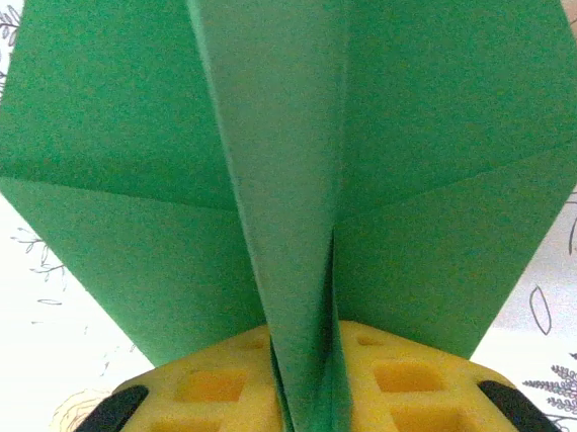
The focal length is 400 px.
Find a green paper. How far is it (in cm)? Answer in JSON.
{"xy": [380, 114], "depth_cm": 7.4}
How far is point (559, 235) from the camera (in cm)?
9.4
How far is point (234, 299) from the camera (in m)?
0.081
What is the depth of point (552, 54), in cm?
6.9
